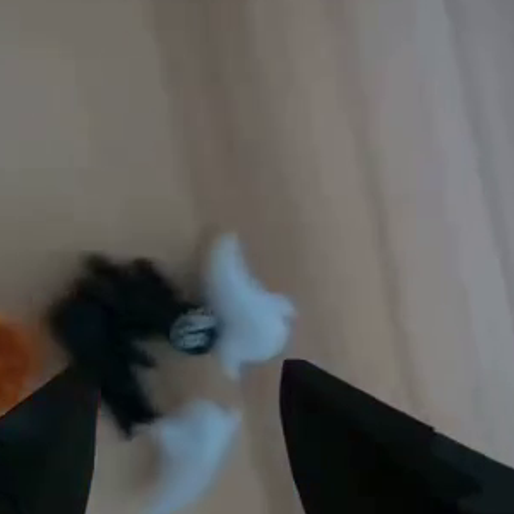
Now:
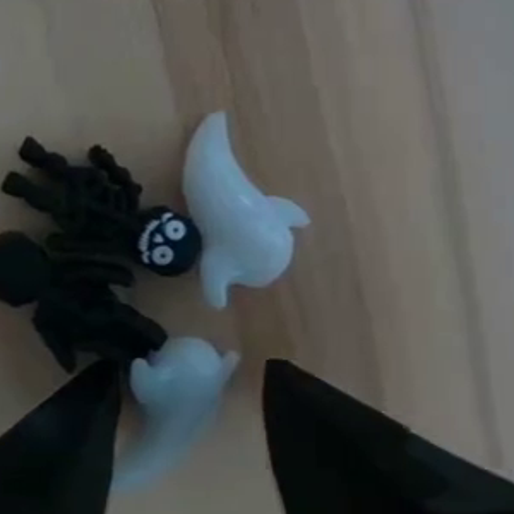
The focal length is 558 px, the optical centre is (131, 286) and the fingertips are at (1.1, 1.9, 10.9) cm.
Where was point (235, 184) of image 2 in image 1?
[245, 285]
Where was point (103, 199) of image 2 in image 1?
[151, 295]
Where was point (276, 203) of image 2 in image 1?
[274, 298]
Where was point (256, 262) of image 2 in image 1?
[259, 343]
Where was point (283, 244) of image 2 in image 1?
[279, 329]
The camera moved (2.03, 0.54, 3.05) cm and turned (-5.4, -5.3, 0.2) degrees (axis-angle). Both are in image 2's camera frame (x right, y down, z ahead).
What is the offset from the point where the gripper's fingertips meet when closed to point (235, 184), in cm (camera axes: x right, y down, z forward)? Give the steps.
Match in image 1: (245, 285)
Lens distortion: small
Without the rotation = (245, 285) rotated by (5.4, 5.3, -0.2) degrees = (301, 231)
Shift in x = 301 - 235 = 66 px
Pixels from centre = 301 - 131 = 170 px
Depth = (focal length * move right - pixels from centre * move ahead) / shift = (558 * 2.03 - 170 * 3.05) / 66 = (1132.74 - 518.5) / 66 = 614.24 / 66 = 9.3 cm
Right of the camera = (x - centre x) * depth / focal length = (235 - 131) * 9.3 / 558 = 1.7 cm
Down from the camera = (y - centre y) * depth / focal length = (184 - 286) * 9.3 / 558 = -1.7 cm
From the fingertips = (right, down, depth) - fingertips = (1.7, -1.7, 9.3) - (1.1, 1.9, 10.9) = (0.6, -3.6, -1.6) cm
Would closing now pinch that exact spot? no
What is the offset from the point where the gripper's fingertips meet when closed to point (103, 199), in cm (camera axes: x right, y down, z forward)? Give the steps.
Match in image 1: (151, 295)
Lens distortion: small
Without the rotation = (151, 295) rotated by (5.4, 5.3, -0.2) degrees = (203, 242)
Shift in x = 203 - 103 = 100 px
Pixels from centre = 203 - 131 = 72 px
Depth = (focal length * move right - pixels from centre * move ahead) / shift = (558 * 2.03 - 72 * 3.05) / 100 = (1132.74 - 219.6) / 100 = 913.14 / 100 = 9.1 cm
Right of the camera = (x - centre x) * depth / focal length = (103 - 131) * 9.1 / 558 = -0.5 cm
Down from the camera = (y - centre y) * depth / focal length = (199 - 286) * 9.1 / 558 = -1.4 cm
From the fingertips = (right, down, depth) - fingertips = (-0.5, -1.4, 9.1) - (1.1, 1.9, 10.9) = (-1.6, -3.3, -1.8) cm
Would closing now pinch that exact spot? no
